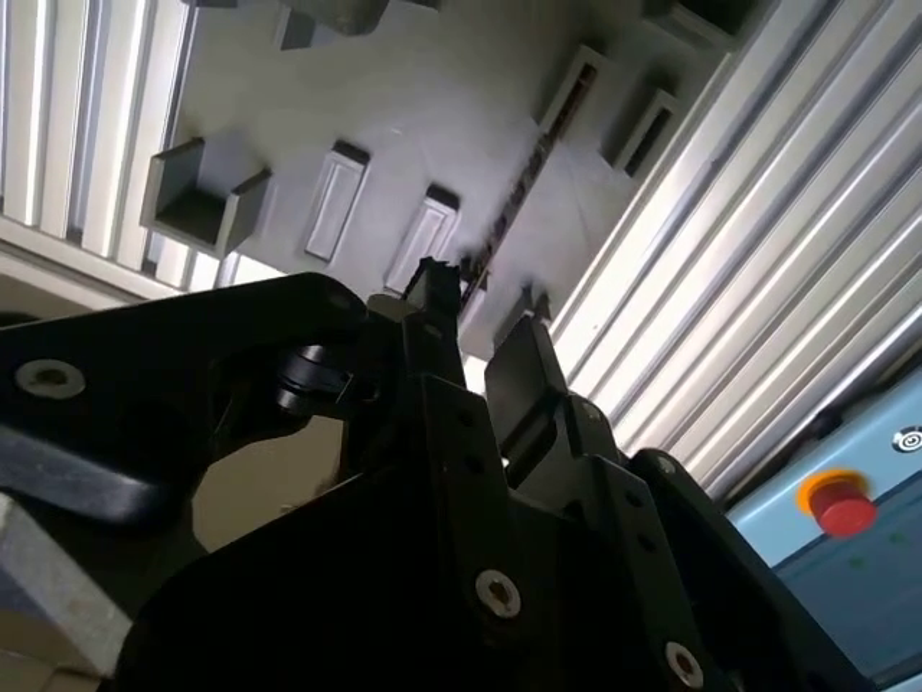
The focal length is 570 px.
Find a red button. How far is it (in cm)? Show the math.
Pixel: (843, 512)
Edge pixels: (830, 483), (856, 534)
Span in pixels = sqrt((856 - 830)^2 + (534 - 483)^2) = 57 px
Physical span ≈ 3.0 cm
Depth = focal length * physical span / span in pixels = 570 * 3.0 / 57 = 30.0 cm
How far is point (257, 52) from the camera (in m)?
0.244
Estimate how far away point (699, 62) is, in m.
0.238
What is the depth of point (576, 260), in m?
0.284
